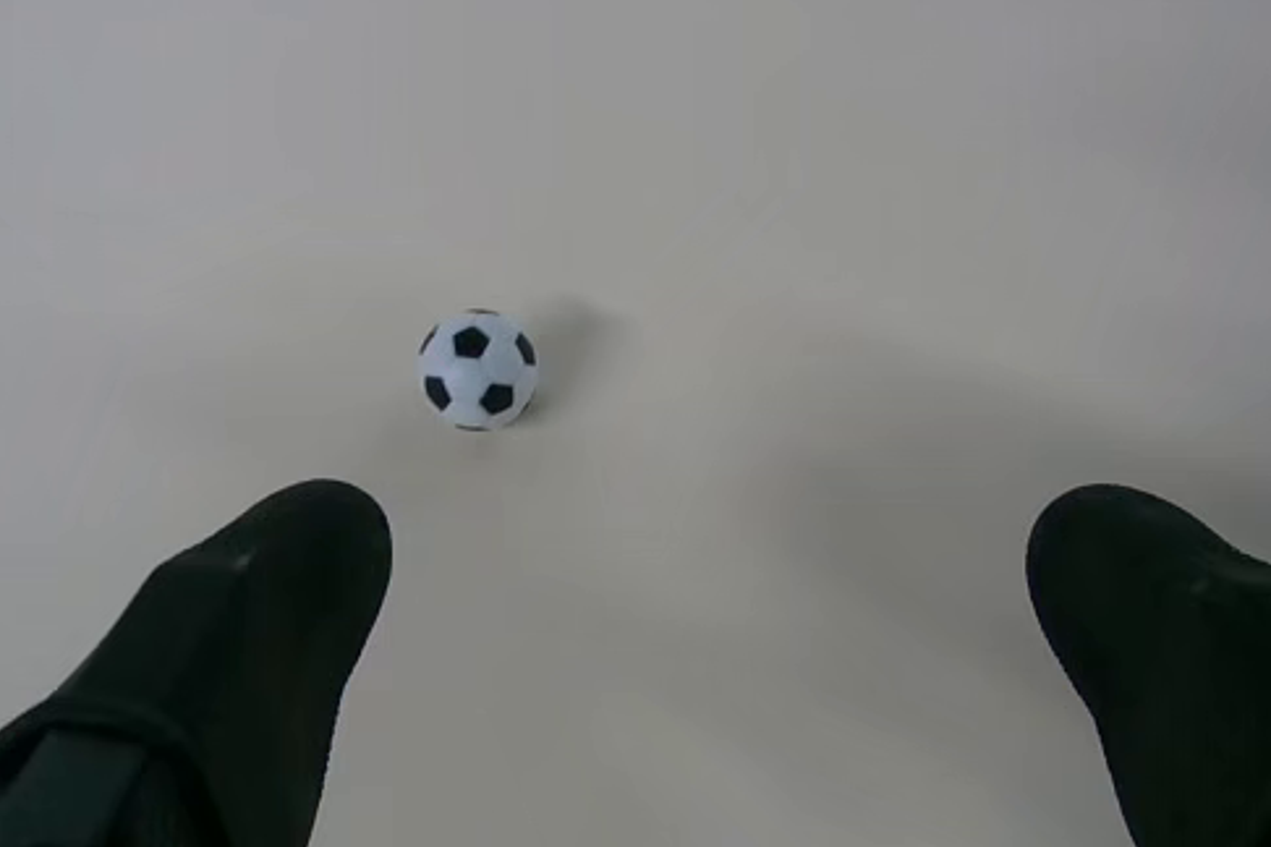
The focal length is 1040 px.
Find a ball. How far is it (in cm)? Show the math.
Pixel: (479, 369)
Opposite edges: (421, 390), (535, 352)
Apparent size = √((535 − 421)² + (390 − 352)²) = 120 px
Actual size ≈ 2.3 cm
Distance = focal length × actual size / apparent size = 1040 × 2.3 / 120 = 19.9 cm
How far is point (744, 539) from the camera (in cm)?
16.6
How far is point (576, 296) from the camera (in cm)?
21.7
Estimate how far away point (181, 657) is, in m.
0.067
